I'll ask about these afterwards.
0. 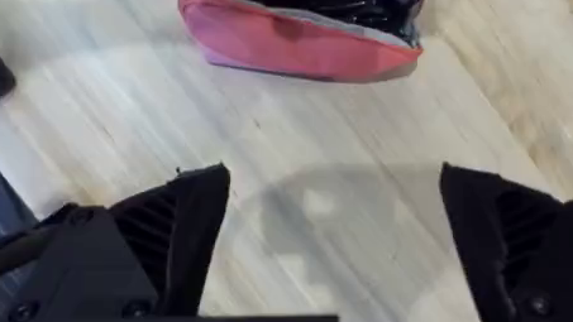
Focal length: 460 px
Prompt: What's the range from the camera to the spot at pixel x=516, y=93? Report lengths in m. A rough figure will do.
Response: approximately 0.47 metres

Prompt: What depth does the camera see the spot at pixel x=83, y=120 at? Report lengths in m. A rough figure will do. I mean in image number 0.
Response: approximately 0.50 metres

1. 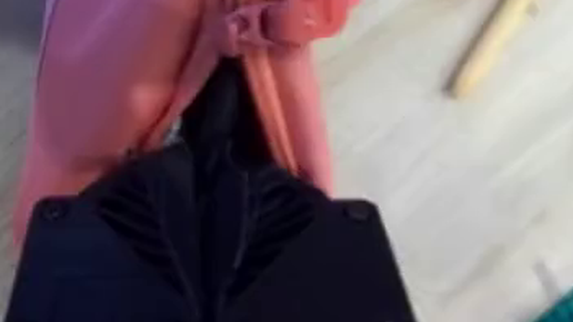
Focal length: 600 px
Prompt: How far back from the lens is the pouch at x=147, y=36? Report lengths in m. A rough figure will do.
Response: approximately 0.18 metres

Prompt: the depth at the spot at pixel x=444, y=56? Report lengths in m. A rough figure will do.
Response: approximately 0.30 metres

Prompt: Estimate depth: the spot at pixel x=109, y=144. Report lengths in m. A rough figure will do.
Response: approximately 0.20 metres

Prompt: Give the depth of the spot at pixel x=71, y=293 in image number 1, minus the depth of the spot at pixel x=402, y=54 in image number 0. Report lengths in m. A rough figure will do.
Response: -0.26 metres

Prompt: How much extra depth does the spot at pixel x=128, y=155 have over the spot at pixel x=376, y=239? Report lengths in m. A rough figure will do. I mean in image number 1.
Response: approximately 0.04 metres

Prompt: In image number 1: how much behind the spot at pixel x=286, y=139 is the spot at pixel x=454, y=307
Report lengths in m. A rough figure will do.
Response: approximately 0.16 metres

